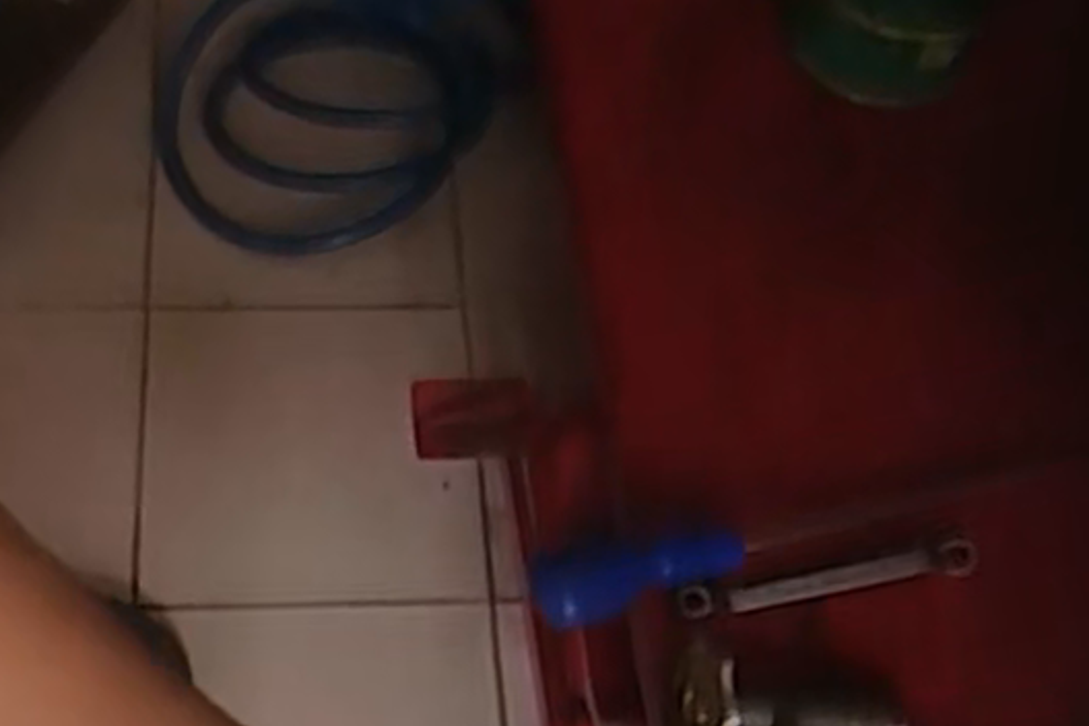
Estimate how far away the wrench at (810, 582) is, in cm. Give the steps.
Edge pixels: (676, 605), (977, 553)
Real size across the view: about 13.3 cm
Apparent size = sqrt((977 - 676)^2 + (605 - 553)^2) = 305 px
Focal length: about 1480 px
Distance = focal length * real size / apparent size = 1480 * 13.3 / 305 = 64.5 cm
